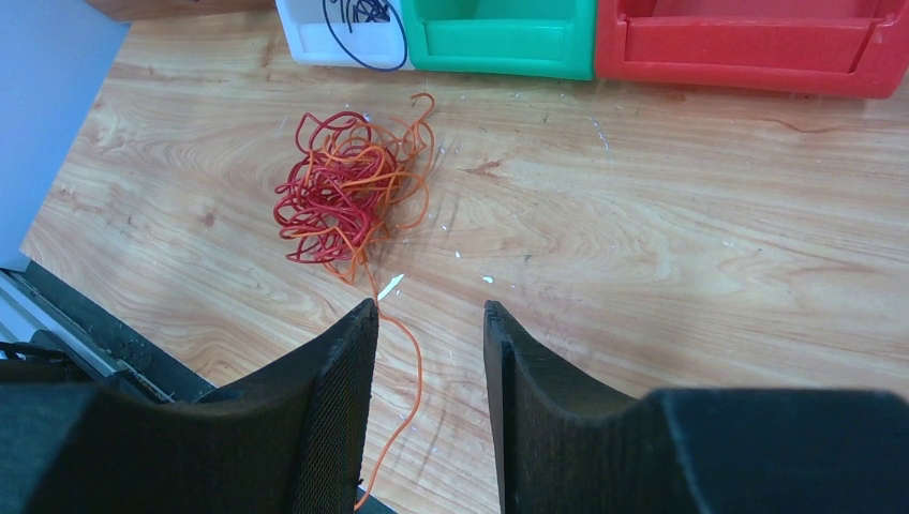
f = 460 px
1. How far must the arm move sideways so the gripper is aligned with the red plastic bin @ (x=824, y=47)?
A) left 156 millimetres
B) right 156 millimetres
B
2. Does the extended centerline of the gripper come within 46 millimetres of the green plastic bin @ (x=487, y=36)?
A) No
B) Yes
B
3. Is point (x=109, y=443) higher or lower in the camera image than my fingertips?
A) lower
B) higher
A
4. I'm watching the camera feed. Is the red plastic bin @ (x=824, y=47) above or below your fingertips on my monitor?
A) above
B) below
A
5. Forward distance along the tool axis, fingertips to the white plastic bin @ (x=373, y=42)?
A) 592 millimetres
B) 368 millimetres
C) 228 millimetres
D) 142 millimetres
C
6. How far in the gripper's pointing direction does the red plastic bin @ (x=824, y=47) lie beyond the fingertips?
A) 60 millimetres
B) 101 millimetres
B
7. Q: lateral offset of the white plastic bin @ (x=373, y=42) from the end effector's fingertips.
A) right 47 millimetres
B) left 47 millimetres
B
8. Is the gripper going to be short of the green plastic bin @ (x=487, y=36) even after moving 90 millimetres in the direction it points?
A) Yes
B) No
A
